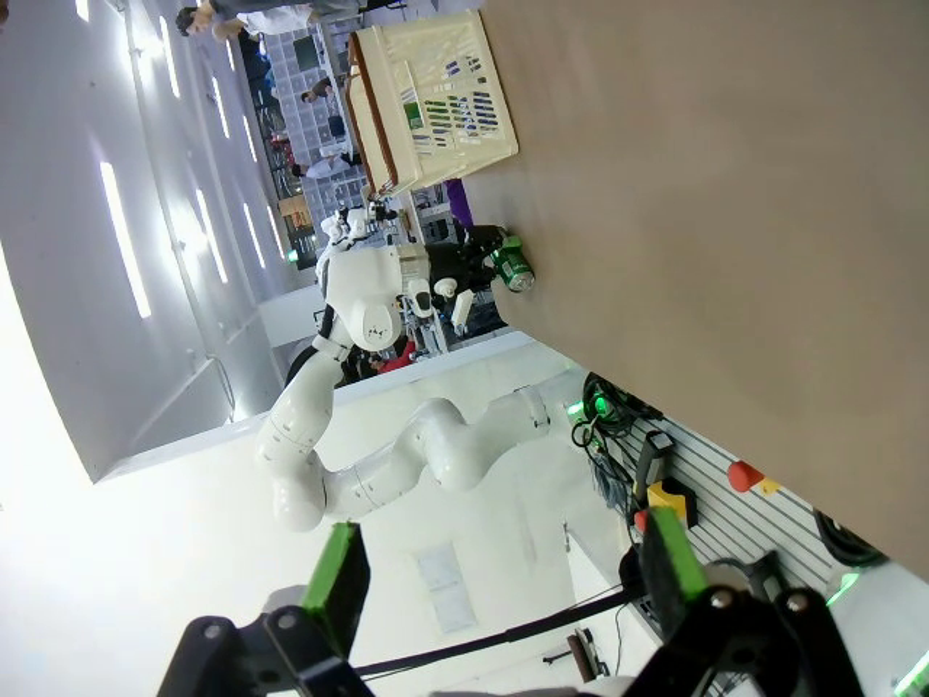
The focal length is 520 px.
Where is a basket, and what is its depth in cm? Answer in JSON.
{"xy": [427, 105], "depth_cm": 72.1}
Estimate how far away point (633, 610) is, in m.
0.979
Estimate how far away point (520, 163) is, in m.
0.790
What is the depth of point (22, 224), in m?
1.650
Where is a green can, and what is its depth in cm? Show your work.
Location: (511, 265)
Opposite edges: (503, 244), (526, 290)
Apparent size = √((526 − 503)² + (290 − 244)²) = 51 px
Physical size ≈ 9.0 cm
Depth = focal length × physical size / apparent size = 520 × 9.0 / 51 = 91.8 cm
